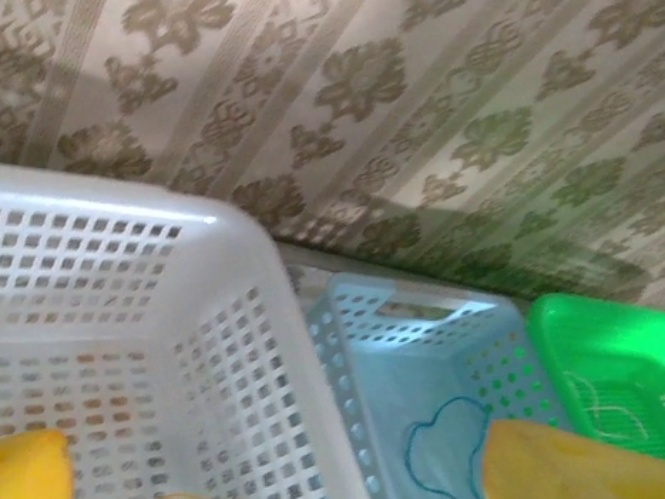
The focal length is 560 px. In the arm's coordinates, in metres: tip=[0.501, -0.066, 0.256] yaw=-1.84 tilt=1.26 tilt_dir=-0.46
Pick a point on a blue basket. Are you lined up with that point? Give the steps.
Blue basket: pixel (378, 321)
Where the gripper would land if lowered straight down: below the picture
Offset right in the picture ≈ 0.198 m
Offset up in the picture ≈ 0.212 m
Picture right, in the arm's axes = (cos(yaw), sin(yaw)) = (cos(-1.84), sin(-1.84)) = (-0.266, -0.964)
Picture up, in the arm's axes = (-sin(yaw), cos(yaw)) = (0.964, -0.266)
Move = offset right * picture right + offset up * picture up = 0.198 * (-0.266, -0.964) + 0.212 * (0.964, -0.266) = (0.152, -0.247) m
Target = tip + move = (0.501, -0.066) + (0.152, -0.247) = (0.653, -0.313) m
Length of the move = sqrt(0.152^2 + (-0.247)^2) = 0.290 m
Lined up (within 0.02 m)? 0.290 >= 0.02, so no
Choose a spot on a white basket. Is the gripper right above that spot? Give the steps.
White basket: pixel (91, 200)
Where the gripper would land if lowered straight down: below the picture
Offset right in the picture ≈ -0.032 m
Offset up in the picture ≈ 0.168 m
Picture right, in the arm's axes = (cos(yaw), sin(yaw)) = (cos(-1.84), sin(-1.84)) = (-0.266, -0.964)
Picture up, in the arm's axes = (-sin(yaw), cos(yaw)) = (0.964, -0.266)
Move = offset right * picture right + offset up * picture up = -0.032 * (-0.266, -0.964) + 0.168 * (0.964, -0.266) = (0.170, -0.014) m
Target = tip + move = (0.501, -0.066) + (0.170, -0.014) = (0.671, -0.080) m
Length of the move = sqrt(0.170^2 + (-0.014)^2) = 0.171 m
Lined up (within 0.02 m)? 0.171 >= 0.02, so no
